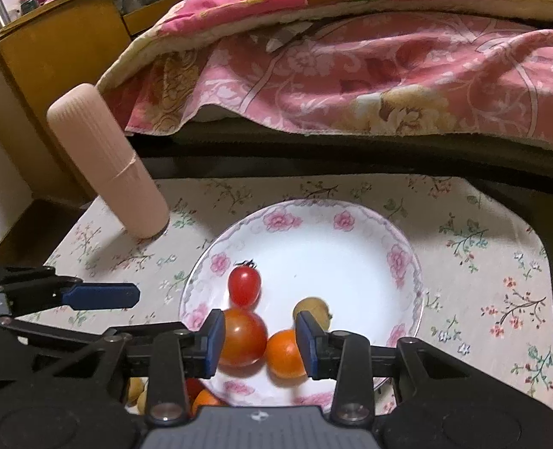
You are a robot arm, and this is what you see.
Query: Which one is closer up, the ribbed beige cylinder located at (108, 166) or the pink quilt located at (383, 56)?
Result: pink quilt
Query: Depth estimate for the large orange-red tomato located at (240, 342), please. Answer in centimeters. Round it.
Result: 19
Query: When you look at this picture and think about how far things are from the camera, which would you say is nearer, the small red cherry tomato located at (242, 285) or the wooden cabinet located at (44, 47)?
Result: small red cherry tomato
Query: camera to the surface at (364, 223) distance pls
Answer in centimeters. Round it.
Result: 25
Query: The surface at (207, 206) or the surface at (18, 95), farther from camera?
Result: surface at (18, 95)
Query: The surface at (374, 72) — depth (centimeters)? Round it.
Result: 22
